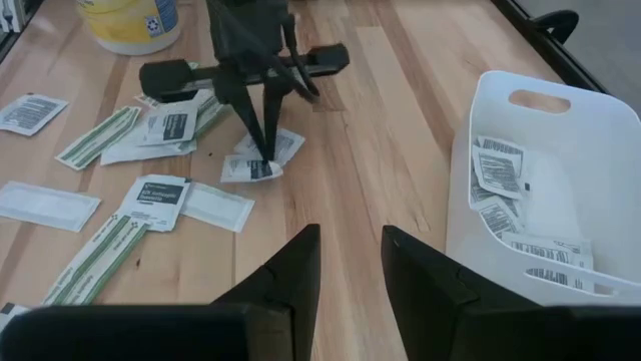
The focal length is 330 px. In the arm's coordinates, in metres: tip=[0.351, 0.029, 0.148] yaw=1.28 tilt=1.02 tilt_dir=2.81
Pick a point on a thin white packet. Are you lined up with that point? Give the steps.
Thin white packet: at (43, 206)
Where the gripper would land if lowered vertically: (325, 339)
Offset right in the picture ≈ -0.245 m
Offset up in the picture ≈ 0.099 m
Picture right, in the arm's axes = (cos(yaw), sin(yaw)) = (cos(1.28), sin(1.28)) = (0.287, 0.958)
Picture up, in the arm's axes = (-sin(yaw), cos(yaw)) = (-0.958, 0.287)
Move = offset right × picture right + offset up × picture up = -0.245 × (0.287, 0.958) + 0.099 × (-0.958, 0.287) = (-0.165, -0.206) m
Target = tip + move = (0.351, 0.029) + (-0.165, -0.206) = (0.186, -0.177) m
Length of the move = √((-0.165)² + (-0.206)²) = 0.264 m
Lined up (within 0.02 m)? 0.264 ≥ 0.02, so no
